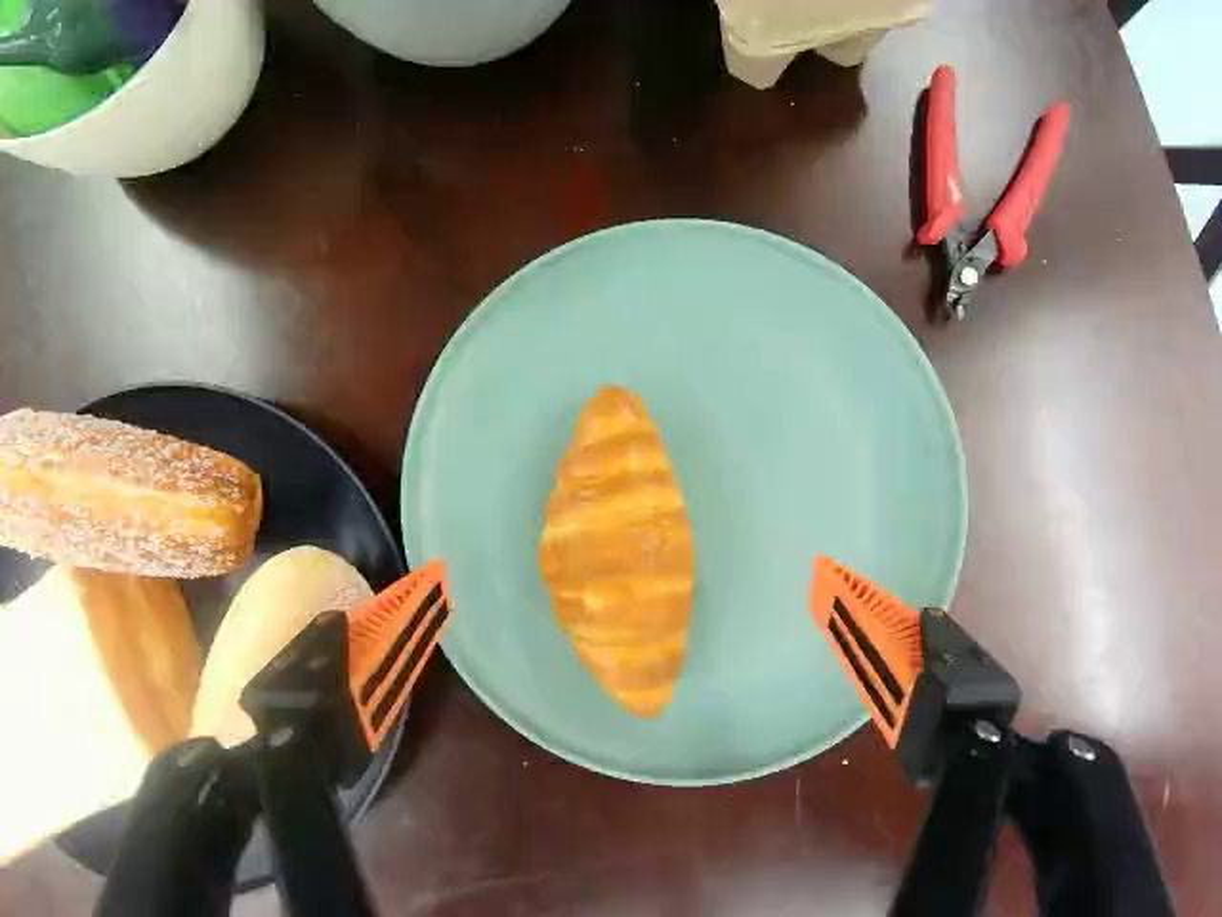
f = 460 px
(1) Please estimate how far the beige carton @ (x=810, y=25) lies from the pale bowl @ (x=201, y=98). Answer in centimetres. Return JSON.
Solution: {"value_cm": 28.4}
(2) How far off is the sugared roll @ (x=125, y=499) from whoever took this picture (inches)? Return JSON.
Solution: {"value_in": 7.1}
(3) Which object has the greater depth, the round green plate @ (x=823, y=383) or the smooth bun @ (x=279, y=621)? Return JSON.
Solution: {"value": "round green plate"}
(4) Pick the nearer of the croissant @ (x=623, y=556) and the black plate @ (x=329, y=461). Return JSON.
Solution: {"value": "croissant"}
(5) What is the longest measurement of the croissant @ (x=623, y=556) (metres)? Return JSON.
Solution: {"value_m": 0.135}
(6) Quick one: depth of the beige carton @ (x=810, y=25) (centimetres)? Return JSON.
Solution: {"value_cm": 19.3}
